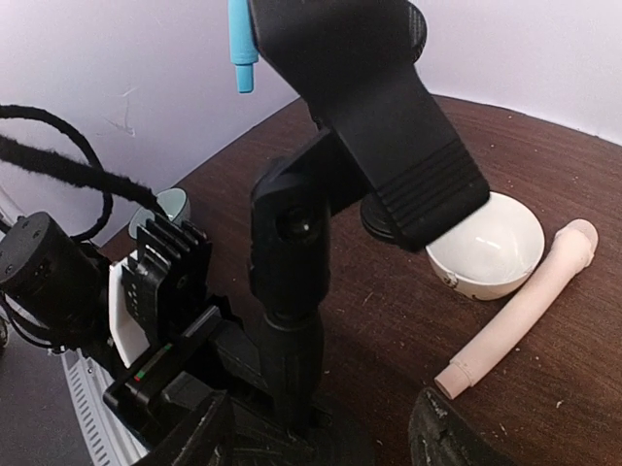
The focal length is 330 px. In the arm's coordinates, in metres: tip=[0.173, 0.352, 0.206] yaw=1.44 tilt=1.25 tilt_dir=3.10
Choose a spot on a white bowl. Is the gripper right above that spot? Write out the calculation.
White bowl: at (484, 257)
Going straight down, the gripper lands at: (385, 463)
Gap right in the image ≈ 0.131 m
Gap up in the image ≈ 0.180 m
Image right, in the arm's axes = (cos(yaw), sin(yaw)) = (cos(1.44), sin(1.44)) = (0.130, 0.991)
Image up, in the arm's axes = (-sin(yaw), cos(yaw)) = (-0.991, 0.130)
Move = gap right · image right + gap up · image up = 0.131 · (0.130, 0.991) + 0.180 · (-0.991, 0.130) = (-0.161, 0.153) m
New position = tip + move = (0.173, 0.352) + (-0.161, 0.153) = (0.012, 0.505) m
Length of the move = √((-0.161)² + 0.153²) = 0.222 m
Lined up (within 0.02 m)? 0.222 ≥ 0.02, so no
